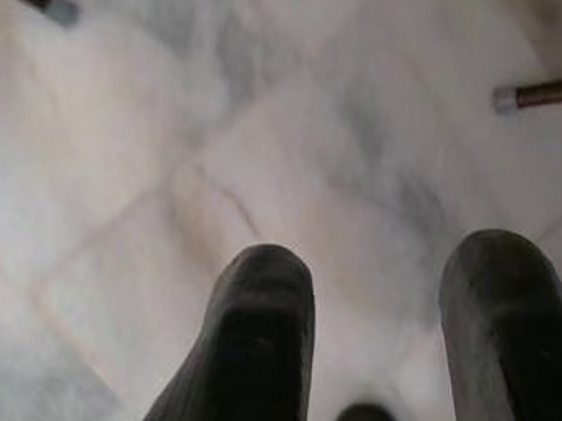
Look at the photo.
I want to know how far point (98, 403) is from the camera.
65.6 cm.
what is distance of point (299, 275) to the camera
It's 12.1 cm away.
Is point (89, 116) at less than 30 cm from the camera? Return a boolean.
false
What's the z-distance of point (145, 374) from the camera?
Point (145, 374) sits about 65.8 cm away.
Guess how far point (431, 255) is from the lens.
Maybe 66.8 cm.
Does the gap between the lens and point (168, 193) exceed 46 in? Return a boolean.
false
